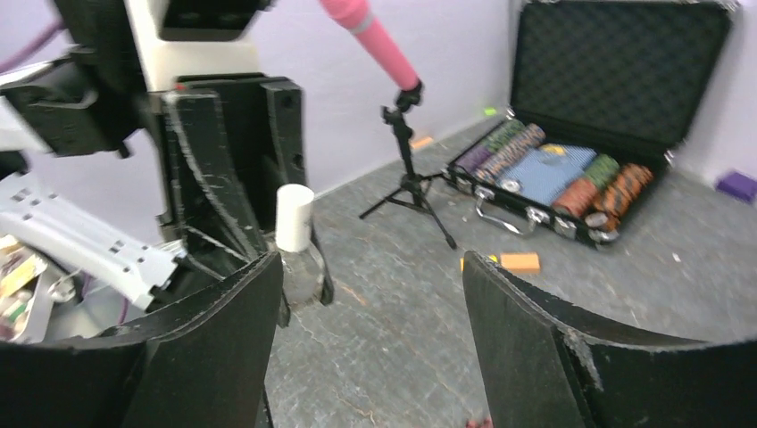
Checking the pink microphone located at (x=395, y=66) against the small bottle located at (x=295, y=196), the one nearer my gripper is the small bottle.
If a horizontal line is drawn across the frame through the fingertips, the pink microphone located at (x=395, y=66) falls above it.
